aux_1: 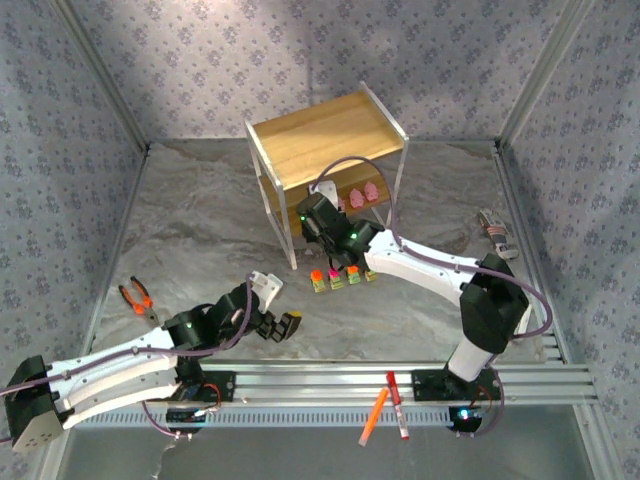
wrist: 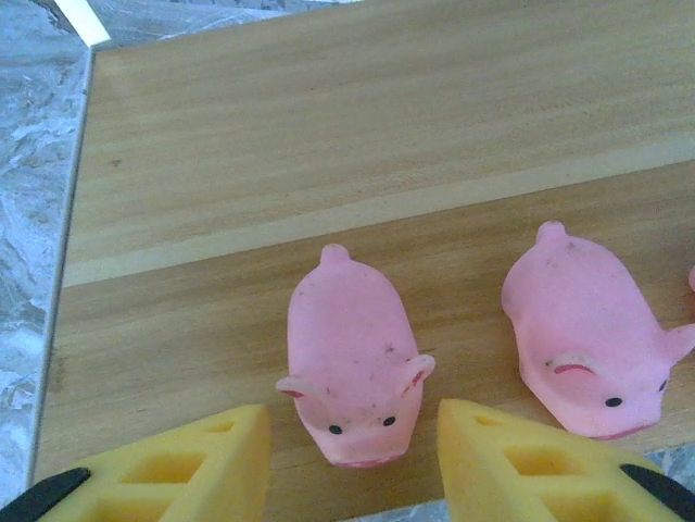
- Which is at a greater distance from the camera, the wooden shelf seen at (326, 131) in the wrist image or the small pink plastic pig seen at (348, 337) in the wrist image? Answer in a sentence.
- As for the wooden shelf seen at (326, 131) in the wrist image and the small pink plastic pig seen at (348, 337) in the wrist image, the farther away is the wooden shelf.
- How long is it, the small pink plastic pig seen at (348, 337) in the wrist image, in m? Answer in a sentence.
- At its longest, the small pink plastic pig seen at (348, 337) in the wrist image measures roughly 0.044 m.
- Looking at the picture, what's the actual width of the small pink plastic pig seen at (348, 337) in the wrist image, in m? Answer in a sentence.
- The estimated width of the small pink plastic pig seen at (348, 337) in the wrist image is 0.030 m.
